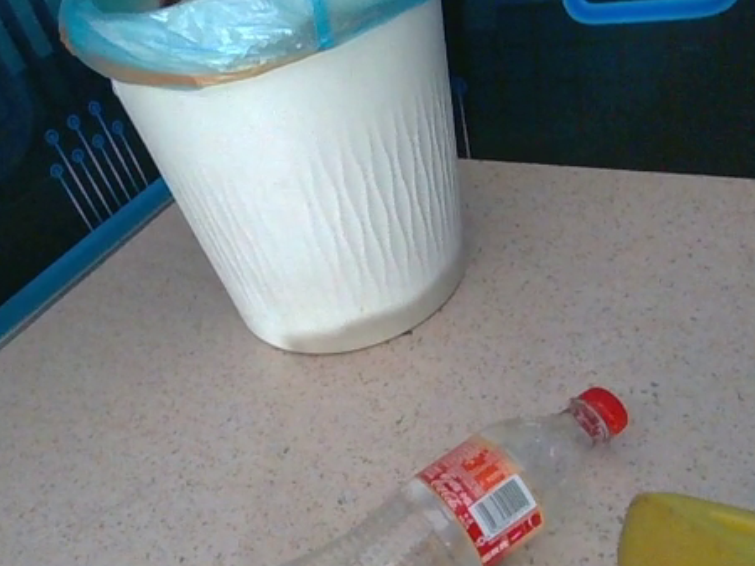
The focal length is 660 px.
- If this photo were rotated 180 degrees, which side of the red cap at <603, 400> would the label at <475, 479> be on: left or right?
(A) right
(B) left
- (A)
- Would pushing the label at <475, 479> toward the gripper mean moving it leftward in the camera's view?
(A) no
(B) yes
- (B)
